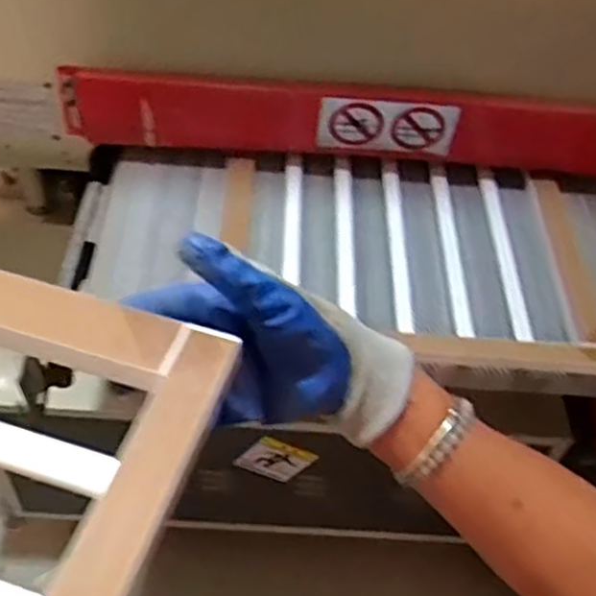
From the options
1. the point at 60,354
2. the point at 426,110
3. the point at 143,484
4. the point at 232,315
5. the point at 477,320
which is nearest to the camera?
the point at 143,484

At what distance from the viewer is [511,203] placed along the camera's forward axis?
1.104 metres

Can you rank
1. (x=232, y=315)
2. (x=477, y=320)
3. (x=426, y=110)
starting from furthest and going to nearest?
(x=426, y=110) → (x=477, y=320) → (x=232, y=315)

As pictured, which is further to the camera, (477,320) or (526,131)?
(526,131)

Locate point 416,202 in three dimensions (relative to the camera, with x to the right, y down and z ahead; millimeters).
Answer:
(169, -135, 1079)

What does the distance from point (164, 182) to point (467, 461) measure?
0.765m

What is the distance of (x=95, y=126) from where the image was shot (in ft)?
3.540

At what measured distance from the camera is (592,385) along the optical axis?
916mm

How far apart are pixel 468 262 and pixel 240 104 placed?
0.386m

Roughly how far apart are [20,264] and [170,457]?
42.16 inches

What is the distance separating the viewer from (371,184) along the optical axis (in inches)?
43.17

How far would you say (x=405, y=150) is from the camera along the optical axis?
1080mm

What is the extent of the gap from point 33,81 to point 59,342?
80.9 centimetres

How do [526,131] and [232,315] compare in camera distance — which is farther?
[526,131]

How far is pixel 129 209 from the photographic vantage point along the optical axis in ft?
3.388

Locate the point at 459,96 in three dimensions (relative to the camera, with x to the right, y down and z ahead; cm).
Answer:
(24.3, -30.3, 115.4)

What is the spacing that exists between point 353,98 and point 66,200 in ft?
1.752

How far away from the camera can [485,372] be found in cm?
90.1

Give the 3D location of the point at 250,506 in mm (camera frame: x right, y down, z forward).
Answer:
(-104, 453, 1556)

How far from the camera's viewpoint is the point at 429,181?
111.9cm

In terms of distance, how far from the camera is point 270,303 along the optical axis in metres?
0.415

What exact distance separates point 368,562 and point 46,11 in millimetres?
1210

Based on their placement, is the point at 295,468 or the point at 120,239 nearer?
the point at 120,239
